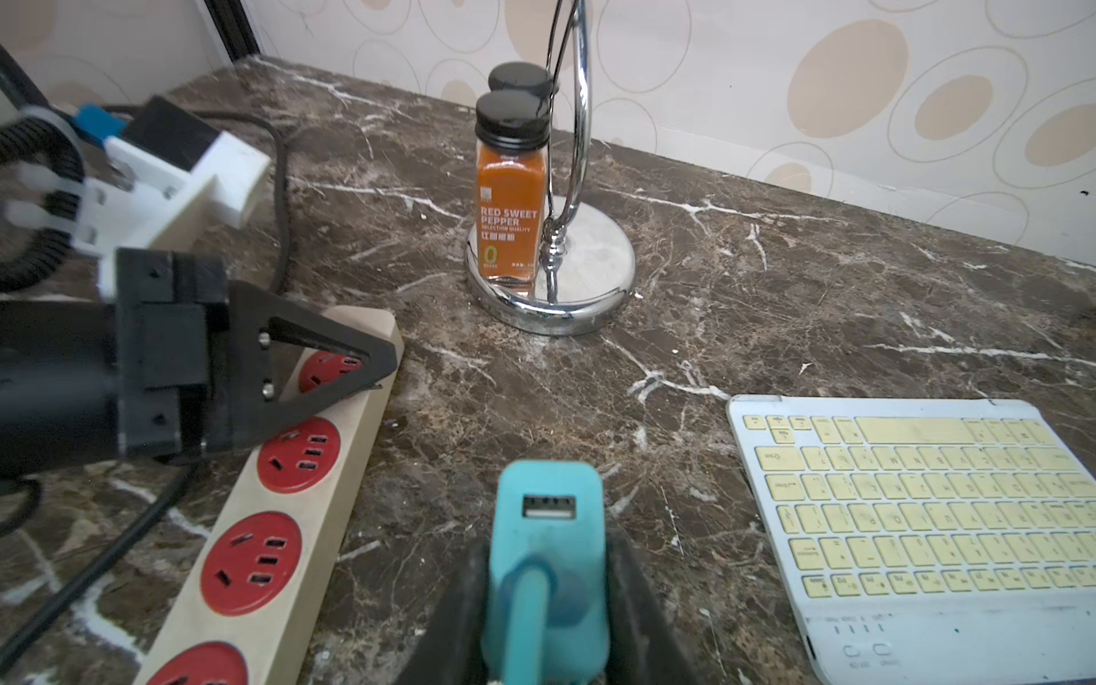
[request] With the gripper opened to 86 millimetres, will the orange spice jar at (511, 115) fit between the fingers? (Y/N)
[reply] Y
